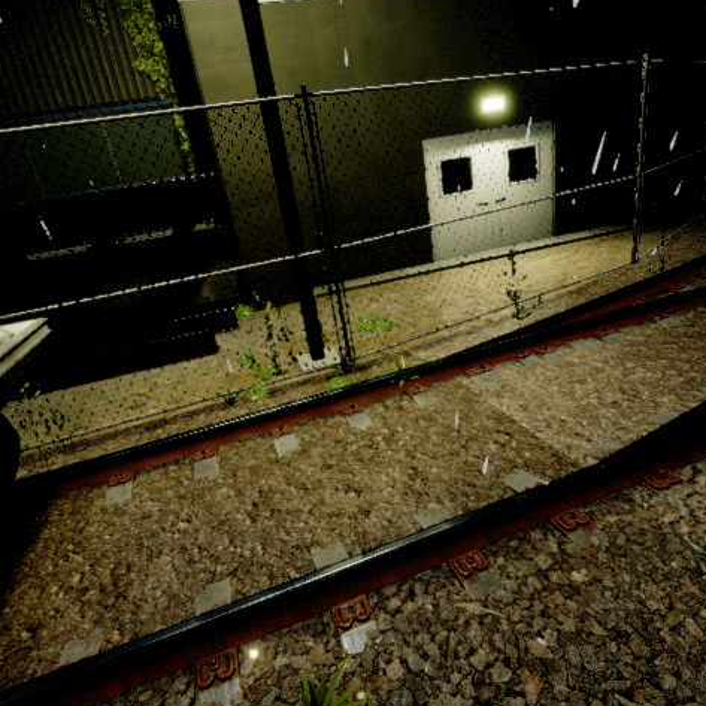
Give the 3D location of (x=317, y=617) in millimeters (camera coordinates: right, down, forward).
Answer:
(-194, 1433, 2624)

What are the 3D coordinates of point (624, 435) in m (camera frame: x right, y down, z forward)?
(2.09, 0.63, 3.67)

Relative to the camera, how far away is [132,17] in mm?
8949

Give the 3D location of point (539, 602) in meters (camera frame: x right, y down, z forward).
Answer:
(0.98, 1.32, 2.54)

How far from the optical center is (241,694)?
230cm

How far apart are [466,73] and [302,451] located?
8.47m

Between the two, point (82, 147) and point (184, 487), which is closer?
point (184, 487)

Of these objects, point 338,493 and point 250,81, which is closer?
point 338,493

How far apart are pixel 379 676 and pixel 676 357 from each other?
413 centimetres

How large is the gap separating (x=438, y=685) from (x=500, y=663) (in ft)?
1.05

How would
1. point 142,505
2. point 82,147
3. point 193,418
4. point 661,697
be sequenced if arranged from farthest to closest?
1. point 82,147
2. point 193,418
3. point 142,505
4. point 661,697

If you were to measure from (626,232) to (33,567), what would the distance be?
11.9 metres

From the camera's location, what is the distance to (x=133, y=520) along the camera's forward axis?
3668 mm

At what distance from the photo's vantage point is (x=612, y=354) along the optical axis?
494 centimetres

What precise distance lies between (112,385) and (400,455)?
4.76 m

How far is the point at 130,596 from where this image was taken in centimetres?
298

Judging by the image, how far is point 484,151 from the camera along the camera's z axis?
32.4 ft

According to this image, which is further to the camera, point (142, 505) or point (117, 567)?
point (142, 505)

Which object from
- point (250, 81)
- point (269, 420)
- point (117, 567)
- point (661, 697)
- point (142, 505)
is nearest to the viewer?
point (661, 697)

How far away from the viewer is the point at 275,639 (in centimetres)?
253

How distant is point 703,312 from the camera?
553 centimetres

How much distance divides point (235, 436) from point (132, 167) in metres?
7.98

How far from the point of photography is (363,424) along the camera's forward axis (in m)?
4.41
